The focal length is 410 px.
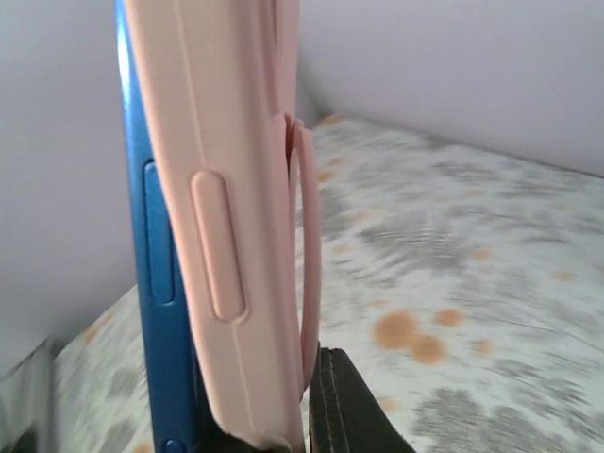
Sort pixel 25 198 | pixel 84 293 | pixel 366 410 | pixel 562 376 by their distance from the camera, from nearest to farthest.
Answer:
pixel 366 410
pixel 562 376
pixel 25 198
pixel 84 293

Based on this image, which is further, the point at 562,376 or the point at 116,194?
the point at 116,194

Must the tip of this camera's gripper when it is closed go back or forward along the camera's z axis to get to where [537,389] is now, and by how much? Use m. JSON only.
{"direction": "forward", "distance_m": 0.229}

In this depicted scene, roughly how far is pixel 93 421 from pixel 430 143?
0.629 m

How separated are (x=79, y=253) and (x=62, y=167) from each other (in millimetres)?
165

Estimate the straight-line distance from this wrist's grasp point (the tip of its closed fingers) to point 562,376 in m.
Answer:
0.318

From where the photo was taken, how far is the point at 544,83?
40.6 cm

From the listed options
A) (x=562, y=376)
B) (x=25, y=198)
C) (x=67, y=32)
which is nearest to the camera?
(x=562, y=376)

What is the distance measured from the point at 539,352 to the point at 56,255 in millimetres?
763

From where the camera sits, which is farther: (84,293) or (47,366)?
(84,293)

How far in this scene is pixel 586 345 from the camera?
1.076 ft

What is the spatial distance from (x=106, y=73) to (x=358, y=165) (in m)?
0.448

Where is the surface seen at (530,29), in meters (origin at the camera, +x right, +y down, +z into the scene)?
(0.210, -0.181, 0.376)

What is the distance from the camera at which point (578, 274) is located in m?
0.370

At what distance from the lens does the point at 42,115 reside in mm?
649

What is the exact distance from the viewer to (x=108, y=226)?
2.489ft

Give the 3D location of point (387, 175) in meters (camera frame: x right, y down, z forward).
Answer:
(0.127, -0.077, 0.612)

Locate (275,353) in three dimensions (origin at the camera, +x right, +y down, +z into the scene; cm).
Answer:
(-0.3, 1.6, 5.1)

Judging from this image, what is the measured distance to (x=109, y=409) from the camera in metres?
0.558

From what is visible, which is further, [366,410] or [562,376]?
[562,376]

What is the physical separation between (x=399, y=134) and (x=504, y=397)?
44.5 centimetres

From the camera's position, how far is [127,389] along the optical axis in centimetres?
56.9

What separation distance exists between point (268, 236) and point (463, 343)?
382mm

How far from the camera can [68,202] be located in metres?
0.711

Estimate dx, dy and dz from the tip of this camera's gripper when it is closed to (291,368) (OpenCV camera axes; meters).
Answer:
(-0.001, -0.016, -0.042)

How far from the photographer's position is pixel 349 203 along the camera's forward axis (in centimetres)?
60.9

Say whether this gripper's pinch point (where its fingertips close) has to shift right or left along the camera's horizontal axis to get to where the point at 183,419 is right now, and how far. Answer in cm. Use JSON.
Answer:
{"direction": "left", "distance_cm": 1.9}
